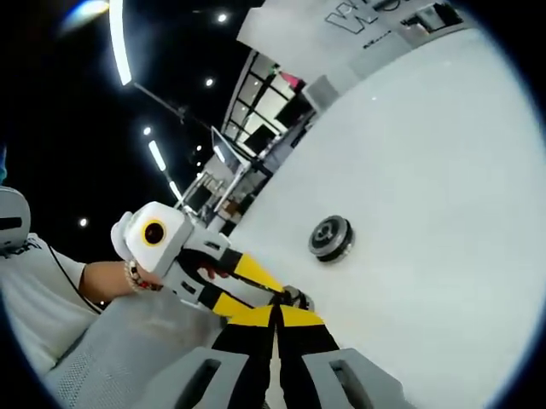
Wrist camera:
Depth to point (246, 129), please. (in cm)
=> 428 centimetres
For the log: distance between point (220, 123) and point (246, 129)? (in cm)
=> 70 centimetres
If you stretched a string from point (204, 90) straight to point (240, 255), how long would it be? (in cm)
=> 370 centimetres
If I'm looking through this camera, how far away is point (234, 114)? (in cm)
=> 397 centimetres
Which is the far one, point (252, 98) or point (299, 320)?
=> point (252, 98)
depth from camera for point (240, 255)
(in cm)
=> 16 centimetres
